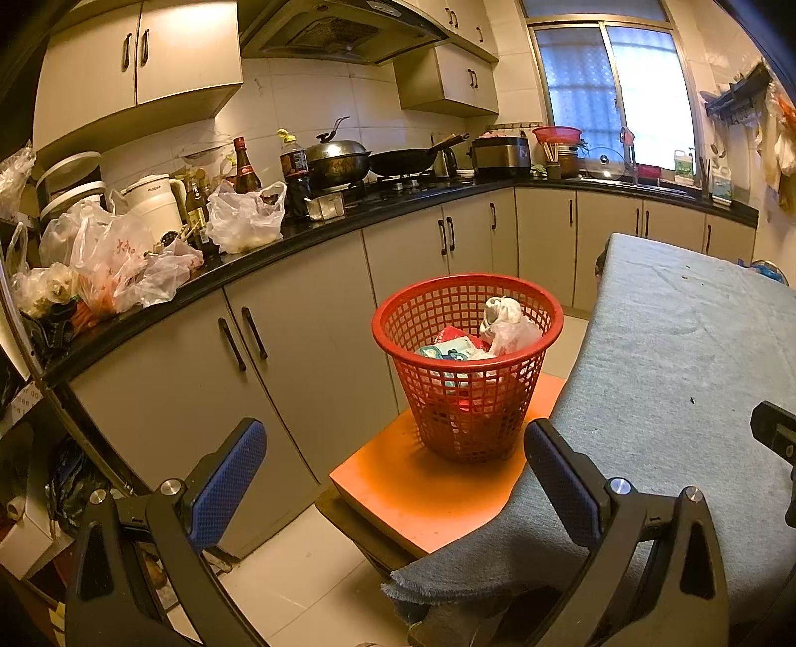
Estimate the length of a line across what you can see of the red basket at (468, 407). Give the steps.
Actual span ≈ 18.5 cm
Opposite edges: (371, 324), (534, 388)
Span in the image = √((534 - 371)² + (388 - 324)²) = 175 px
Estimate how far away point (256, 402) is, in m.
0.649
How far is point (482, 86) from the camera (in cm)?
147.5
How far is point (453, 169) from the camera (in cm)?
160.9
